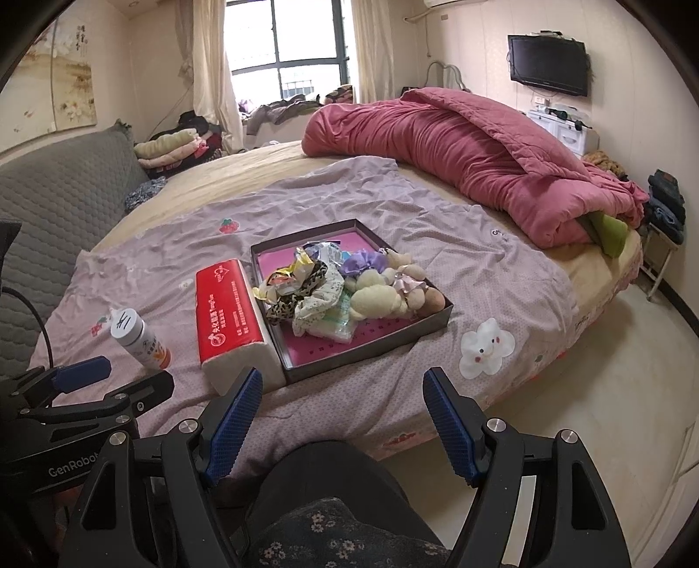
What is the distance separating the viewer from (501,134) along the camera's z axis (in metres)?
0.494

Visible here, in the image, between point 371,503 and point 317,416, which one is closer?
point 371,503

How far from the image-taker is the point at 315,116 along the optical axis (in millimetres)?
1093

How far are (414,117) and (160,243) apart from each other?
3.140 feet

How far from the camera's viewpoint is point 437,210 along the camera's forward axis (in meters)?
0.567

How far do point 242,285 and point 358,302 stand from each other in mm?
146

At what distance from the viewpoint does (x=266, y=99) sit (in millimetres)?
2772

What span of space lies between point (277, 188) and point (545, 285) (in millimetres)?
791

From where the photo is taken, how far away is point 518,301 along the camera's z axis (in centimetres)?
36.6

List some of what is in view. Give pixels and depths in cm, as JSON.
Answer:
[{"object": "shallow dark tray", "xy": [438, 318], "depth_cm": 33.6}, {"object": "leopard-print scrunchie", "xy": [306, 289], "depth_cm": 32.0}, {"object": "purple fabric flower", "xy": [365, 262], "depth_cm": 34.1}, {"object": "red tissue pack", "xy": [230, 317], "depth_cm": 27.4}, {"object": "white-capped bottle", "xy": [138, 339], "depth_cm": 27.8}, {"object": "lilac sheet", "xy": [481, 280], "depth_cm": 40.6}]

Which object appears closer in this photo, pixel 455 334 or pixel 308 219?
pixel 455 334

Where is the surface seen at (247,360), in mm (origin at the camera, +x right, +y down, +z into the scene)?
(-98, 62, 254)

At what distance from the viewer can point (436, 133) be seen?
0.716 metres

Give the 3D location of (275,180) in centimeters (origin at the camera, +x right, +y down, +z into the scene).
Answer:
(-27.3, -46.2, 95.5)

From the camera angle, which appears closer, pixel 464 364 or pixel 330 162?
pixel 464 364

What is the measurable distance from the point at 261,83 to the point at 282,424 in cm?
392.9

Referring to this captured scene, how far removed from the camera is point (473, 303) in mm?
377

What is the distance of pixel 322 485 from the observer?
218 mm
